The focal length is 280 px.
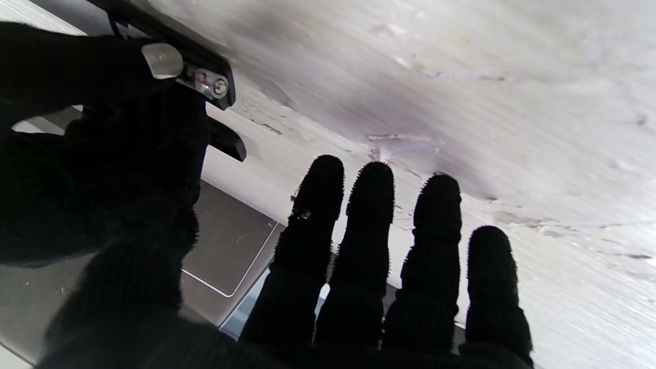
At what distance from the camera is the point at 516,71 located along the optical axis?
71 millimetres

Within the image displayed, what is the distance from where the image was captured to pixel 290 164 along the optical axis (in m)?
0.204

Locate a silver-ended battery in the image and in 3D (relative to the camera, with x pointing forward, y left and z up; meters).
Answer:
[162, 60], at (0.102, 0.060, 0.045)

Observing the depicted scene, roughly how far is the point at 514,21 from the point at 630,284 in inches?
5.61

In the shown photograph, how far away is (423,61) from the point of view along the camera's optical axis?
82 mm

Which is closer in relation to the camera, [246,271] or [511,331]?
[511,331]

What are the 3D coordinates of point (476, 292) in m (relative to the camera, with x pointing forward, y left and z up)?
(0.103, -0.054, -0.040)

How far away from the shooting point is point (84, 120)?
0.530 ft

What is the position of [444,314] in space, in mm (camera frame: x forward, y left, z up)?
(84, -35, -38)

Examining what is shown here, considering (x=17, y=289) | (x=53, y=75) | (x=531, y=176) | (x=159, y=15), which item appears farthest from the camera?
(x=17, y=289)

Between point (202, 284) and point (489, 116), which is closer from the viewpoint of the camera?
point (489, 116)

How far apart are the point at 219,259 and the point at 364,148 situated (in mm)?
474

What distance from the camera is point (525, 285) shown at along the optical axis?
18.6cm

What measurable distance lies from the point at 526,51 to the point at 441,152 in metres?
0.050

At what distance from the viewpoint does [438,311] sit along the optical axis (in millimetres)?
83

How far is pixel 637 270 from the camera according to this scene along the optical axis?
116 millimetres

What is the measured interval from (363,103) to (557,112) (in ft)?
0.197

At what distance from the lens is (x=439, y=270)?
3.58 inches
